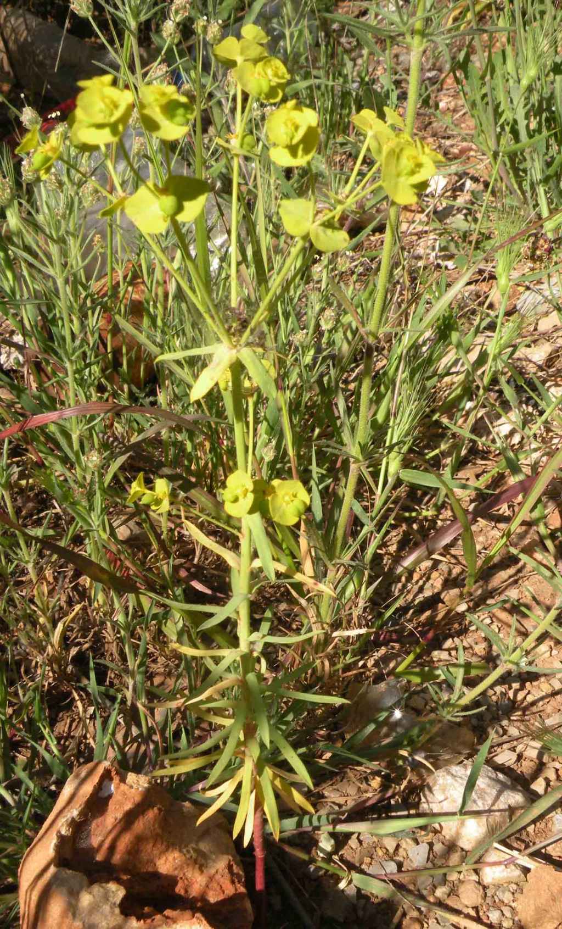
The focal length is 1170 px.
Work out how far the yellow flower cluster near 398,155 is from the camera's viewpoint.
[a] 20 in [b] 14 in [c] 9 in [d] 28 in
[a]
Which is further into the scene, the pale limestone rock near 481,799 or the yellow cupped bract near 166,202?
[a] the yellow cupped bract [b] the pale limestone rock
[b]
How far into the scene is the narrow green leaf near 244,796, counting from the camera?
[a] 14 in [b] 37 in [c] 23 in
[c]
